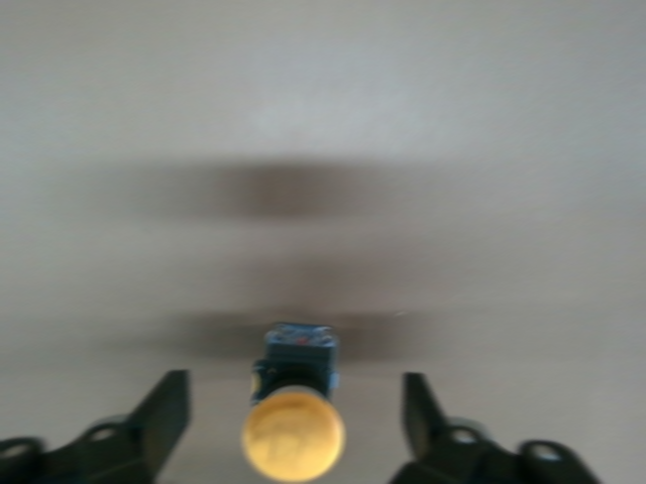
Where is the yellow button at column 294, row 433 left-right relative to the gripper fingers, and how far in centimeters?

0.1 to the left

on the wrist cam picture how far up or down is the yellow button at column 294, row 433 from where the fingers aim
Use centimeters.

0.9 down

